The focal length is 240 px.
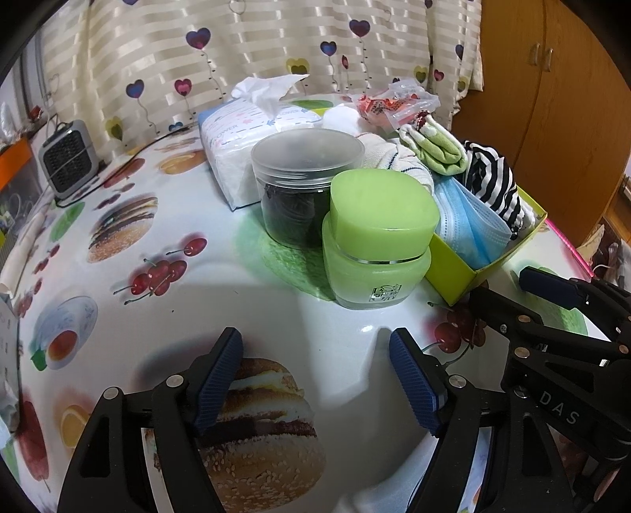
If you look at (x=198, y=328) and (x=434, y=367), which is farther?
(x=198, y=328)

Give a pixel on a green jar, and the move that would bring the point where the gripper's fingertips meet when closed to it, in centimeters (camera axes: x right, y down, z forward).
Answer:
[375, 240], offset (2.3, -4.5, -4.0)

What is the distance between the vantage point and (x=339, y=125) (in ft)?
0.57

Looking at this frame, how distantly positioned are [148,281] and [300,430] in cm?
14.0

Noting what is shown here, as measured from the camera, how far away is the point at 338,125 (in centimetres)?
17.3

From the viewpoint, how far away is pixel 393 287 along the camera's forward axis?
0.361ft

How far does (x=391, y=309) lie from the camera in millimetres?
133

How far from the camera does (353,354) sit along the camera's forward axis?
118mm

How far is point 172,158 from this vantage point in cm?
27.8

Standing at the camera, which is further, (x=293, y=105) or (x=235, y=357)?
(x=293, y=105)

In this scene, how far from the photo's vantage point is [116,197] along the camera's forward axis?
0.750ft

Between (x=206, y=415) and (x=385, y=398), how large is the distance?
0.08 metres

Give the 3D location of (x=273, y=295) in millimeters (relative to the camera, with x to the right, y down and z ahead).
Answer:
(-24, 16, 140)

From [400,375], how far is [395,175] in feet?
0.31

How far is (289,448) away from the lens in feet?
0.29

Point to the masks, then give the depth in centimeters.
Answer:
(469,220), 13.4 centimeters

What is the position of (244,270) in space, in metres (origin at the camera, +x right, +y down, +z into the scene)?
(-0.045, 0.002, 0.152)

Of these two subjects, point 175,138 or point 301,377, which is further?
point 175,138

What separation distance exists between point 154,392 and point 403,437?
4.22 inches

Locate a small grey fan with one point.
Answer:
(68, 157)

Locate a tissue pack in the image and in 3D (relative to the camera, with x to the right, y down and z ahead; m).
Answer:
(236, 138), at (-0.054, -0.090, 0.145)
